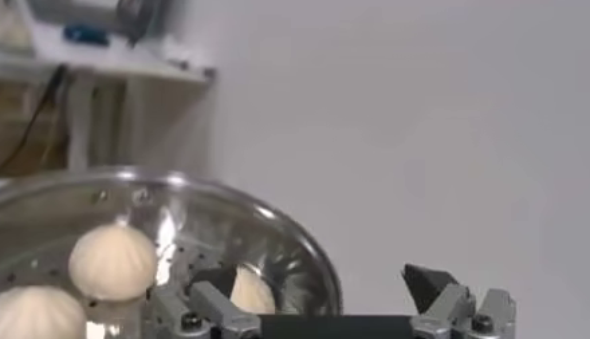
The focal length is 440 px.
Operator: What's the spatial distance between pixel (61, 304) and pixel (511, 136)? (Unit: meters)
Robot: 0.418 meters.
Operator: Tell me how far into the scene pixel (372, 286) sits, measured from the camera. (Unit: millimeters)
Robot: 582 millimeters.
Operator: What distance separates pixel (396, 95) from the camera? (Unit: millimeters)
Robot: 558 millimeters.
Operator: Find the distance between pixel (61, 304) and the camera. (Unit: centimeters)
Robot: 30.6 centimeters.
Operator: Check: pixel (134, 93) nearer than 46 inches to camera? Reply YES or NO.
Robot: NO.
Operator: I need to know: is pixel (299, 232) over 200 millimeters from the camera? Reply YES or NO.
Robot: YES.
